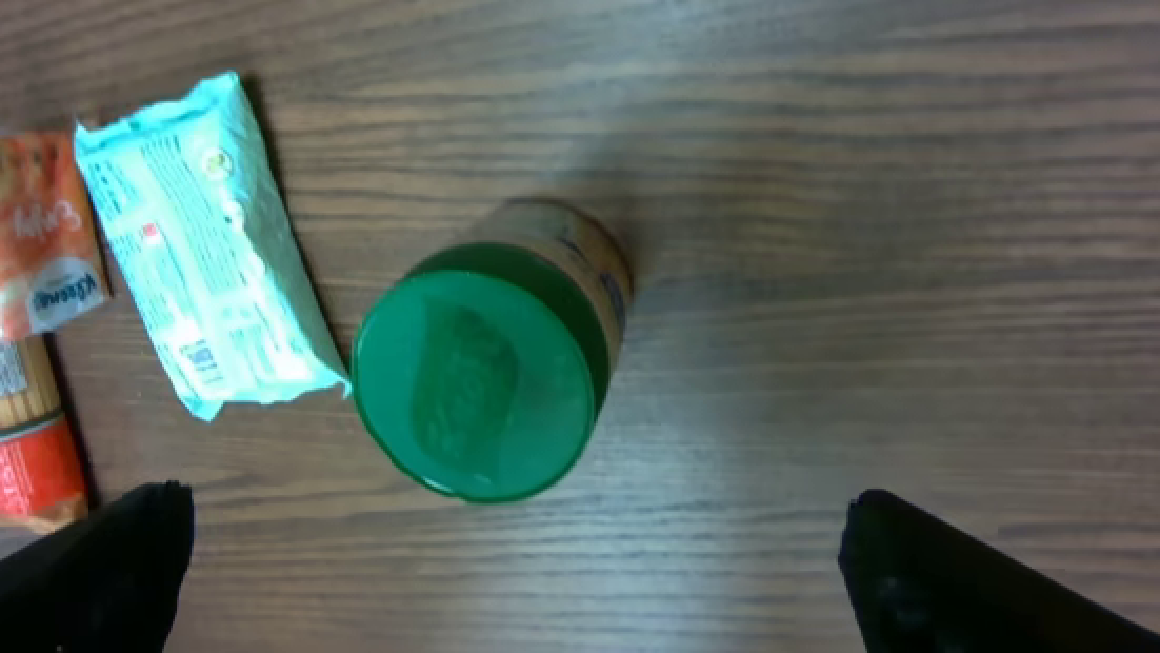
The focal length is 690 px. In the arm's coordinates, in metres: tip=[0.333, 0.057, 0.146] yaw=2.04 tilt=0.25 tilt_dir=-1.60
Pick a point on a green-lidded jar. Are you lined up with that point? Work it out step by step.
Green-lidded jar: at (487, 346)
Where the gripper would land: (595, 312)
Offset right in the image ≈ -0.025 m
Offset up in the image ≈ -0.007 m
Image right, in the arm's axes = (cos(yaw), sin(yaw)) = (cos(2.04), sin(2.04)) = (-0.452, 0.892)
Image up, in the arm's axes = (-sin(yaw), cos(yaw)) = (-0.892, -0.452)
Move = offset right · image right + offset up · image up = -0.025 · (-0.452, 0.892) + (-0.007) · (-0.892, -0.452) = (0.018, -0.019) m
New position = tip + move = (0.333, 0.057) + (0.018, -0.019) = (0.351, 0.038) m
Length of the move = √(0.018² + (-0.019)²) = 0.026 m
Lined up (within 0.02 m)? 0.026 ≥ 0.02, so no
